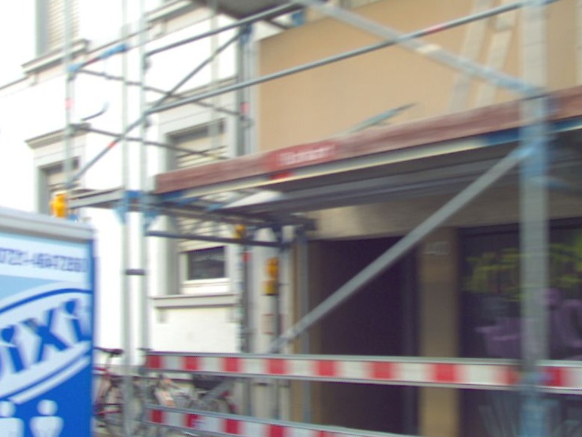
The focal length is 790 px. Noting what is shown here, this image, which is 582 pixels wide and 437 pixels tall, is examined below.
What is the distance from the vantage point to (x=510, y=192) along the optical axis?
6.33 m

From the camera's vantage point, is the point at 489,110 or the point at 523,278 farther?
the point at 523,278

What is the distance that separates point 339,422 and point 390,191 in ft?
9.02

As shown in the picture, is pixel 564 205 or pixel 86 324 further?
pixel 564 205

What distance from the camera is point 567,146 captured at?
14.7ft

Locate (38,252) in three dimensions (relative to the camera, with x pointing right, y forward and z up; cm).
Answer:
(-158, 495, -21)

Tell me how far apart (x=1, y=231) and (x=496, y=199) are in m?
3.78

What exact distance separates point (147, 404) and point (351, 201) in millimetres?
2189

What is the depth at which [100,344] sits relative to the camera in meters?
5.28

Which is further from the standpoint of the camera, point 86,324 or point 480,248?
point 480,248

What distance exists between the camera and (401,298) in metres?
8.57

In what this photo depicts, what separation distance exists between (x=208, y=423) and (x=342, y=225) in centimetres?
238

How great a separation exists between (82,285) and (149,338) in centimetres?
80

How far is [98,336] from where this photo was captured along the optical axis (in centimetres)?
525

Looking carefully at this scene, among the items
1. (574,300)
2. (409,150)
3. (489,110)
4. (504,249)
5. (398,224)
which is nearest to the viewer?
(489,110)

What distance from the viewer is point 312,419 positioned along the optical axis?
24.1 ft

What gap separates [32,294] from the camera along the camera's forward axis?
4.86 m

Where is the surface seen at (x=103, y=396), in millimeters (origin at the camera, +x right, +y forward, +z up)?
(-1291, 5328, -1185)

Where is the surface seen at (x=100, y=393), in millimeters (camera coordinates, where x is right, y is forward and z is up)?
(-1291, 5232, -1142)

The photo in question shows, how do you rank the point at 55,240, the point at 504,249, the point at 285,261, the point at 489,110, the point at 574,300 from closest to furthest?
1. the point at 489,110
2. the point at 55,240
3. the point at 574,300
4. the point at 504,249
5. the point at 285,261

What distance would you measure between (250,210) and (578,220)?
8.53ft

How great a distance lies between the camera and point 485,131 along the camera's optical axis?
13.8 ft

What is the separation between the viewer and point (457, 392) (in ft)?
12.8
